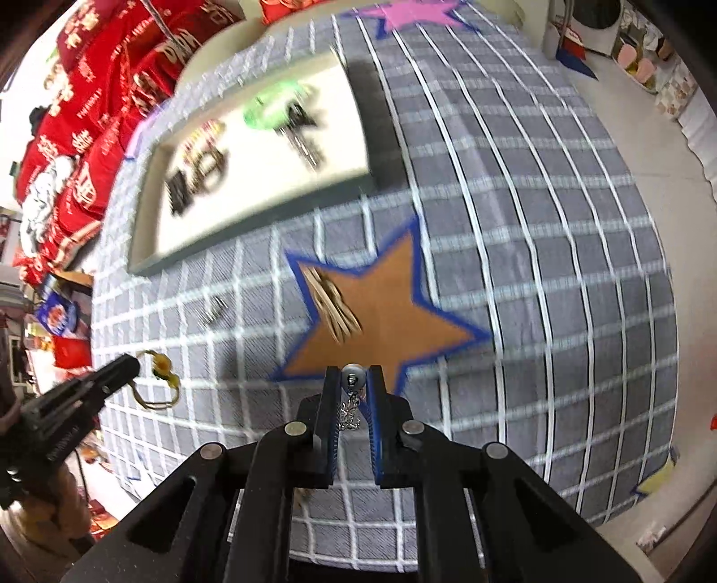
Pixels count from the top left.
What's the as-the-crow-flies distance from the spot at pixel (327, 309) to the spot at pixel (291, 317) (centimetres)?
3.0 cm
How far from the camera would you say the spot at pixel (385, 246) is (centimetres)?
19.7 cm
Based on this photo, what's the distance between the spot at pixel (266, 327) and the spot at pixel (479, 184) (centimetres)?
20.4 cm
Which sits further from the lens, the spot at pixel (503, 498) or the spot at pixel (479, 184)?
The spot at pixel (479, 184)
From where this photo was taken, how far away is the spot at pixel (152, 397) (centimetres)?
25.1 cm
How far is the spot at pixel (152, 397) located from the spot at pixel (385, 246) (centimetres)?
30.6 cm
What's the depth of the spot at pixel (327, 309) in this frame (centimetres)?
20.2 cm
